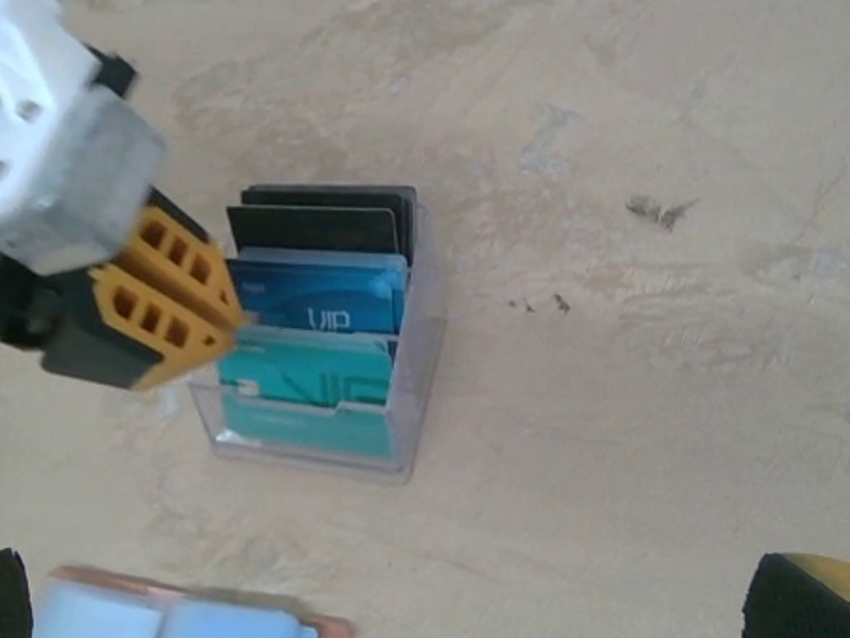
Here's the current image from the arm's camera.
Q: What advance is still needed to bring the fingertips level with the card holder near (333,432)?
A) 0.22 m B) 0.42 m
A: A)
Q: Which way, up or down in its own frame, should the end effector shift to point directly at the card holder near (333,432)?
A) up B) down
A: B)
